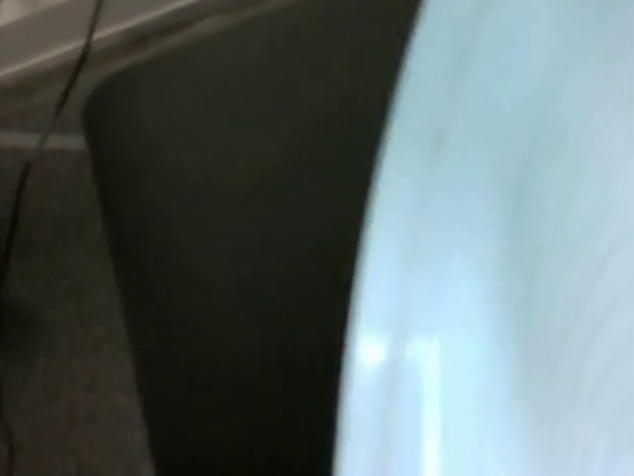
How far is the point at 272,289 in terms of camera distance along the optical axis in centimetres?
57.9

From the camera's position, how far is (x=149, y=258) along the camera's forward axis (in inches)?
24.03

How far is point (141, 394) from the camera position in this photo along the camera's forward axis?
562 millimetres

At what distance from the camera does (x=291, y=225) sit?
60.2cm

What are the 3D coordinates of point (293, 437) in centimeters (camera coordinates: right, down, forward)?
(-1.0, 8.4, 52.7)

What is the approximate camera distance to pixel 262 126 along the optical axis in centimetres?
65.0

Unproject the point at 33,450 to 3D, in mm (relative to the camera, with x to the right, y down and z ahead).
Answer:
(-160, 120, 713)

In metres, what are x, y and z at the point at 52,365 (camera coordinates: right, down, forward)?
(-0.156, 0.076, 0.747)

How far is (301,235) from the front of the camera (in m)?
0.596

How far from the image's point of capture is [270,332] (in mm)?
564

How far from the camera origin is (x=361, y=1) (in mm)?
693

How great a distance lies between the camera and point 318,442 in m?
0.521
